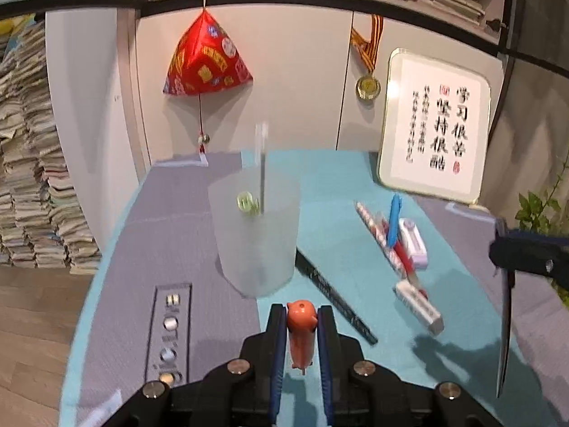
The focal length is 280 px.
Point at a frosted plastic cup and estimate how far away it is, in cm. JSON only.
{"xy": [257, 247], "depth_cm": 21.0}
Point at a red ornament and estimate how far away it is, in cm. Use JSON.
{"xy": [207, 63], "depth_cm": 41.2}
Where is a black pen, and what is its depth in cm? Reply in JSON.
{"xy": [307, 269], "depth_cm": 27.6}
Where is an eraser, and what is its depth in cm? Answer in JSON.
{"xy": [418, 304], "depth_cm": 24.5}
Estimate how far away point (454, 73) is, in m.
0.356
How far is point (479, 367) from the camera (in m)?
0.201
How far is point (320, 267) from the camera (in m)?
0.286
